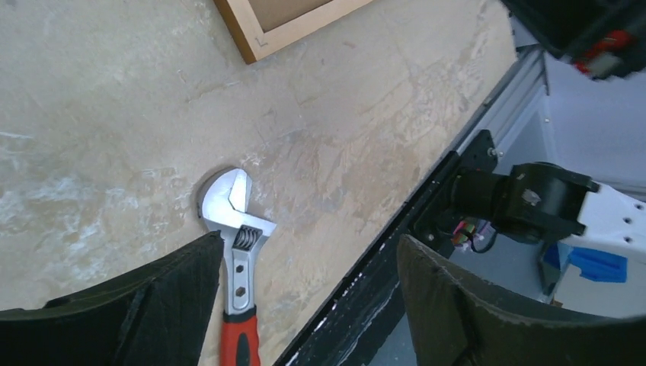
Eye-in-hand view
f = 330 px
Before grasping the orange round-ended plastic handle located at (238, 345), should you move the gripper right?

no

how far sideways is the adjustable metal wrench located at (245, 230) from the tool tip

Just about 5.9cm to the left.

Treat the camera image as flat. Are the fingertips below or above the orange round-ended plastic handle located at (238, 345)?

In the camera image, the fingertips are above the orange round-ended plastic handle located at (238, 345).

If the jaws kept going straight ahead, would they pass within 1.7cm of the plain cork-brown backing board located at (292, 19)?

no

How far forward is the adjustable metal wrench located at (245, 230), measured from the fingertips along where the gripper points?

Still 6.9cm.

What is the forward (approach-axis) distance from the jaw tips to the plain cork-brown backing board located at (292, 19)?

That'd be 19.5cm.

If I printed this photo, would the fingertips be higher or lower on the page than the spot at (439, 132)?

In the photo, the fingertips appear lower than the spot at (439, 132).

